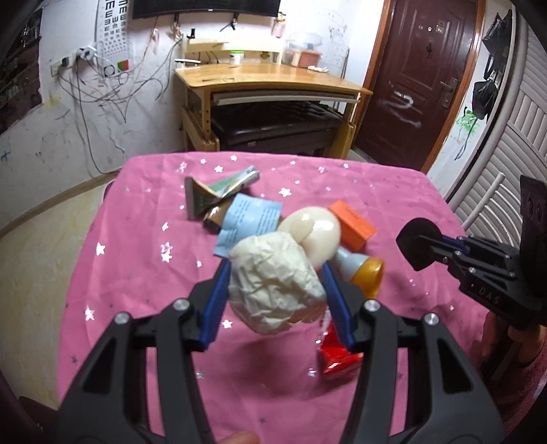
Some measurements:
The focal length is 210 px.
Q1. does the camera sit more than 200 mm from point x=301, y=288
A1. No.

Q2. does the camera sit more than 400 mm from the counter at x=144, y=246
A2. No.

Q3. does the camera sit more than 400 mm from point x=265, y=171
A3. No.

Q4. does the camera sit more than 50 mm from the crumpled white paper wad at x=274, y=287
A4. Yes.

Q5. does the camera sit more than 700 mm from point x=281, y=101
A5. Yes.

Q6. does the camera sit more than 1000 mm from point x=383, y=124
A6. Yes.

